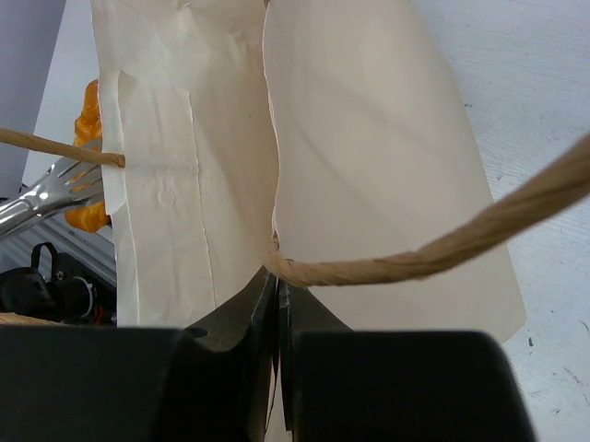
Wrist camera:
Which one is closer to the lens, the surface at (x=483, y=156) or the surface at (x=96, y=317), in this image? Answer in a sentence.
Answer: Weighing the surface at (x=483, y=156) against the surface at (x=96, y=317) for camera distance, the nearer is the surface at (x=483, y=156).
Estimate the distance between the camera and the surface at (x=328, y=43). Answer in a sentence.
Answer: The surface at (x=328, y=43) lies at roughly 37.1 cm from the camera.
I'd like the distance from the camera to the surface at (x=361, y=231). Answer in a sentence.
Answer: The photo places the surface at (x=361, y=231) at a depth of 34.7 cm.
